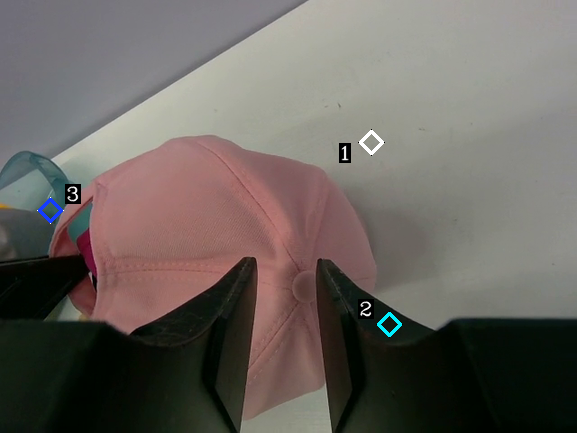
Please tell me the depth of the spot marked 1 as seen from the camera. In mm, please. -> Along the camera's viewing axis, the spot marked 1 is 399 millimetres out.
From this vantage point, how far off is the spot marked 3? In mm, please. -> The distance between the lens and the spot marked 3 is 688 millimetres.
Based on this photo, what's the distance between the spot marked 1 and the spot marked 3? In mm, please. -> The distance separating the spot marked 1 and the spot marked 3 is roughly 632 millimetres.
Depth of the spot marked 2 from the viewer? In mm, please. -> From where the picture was taken, the spot marked 2 is about 76 millimetres away.
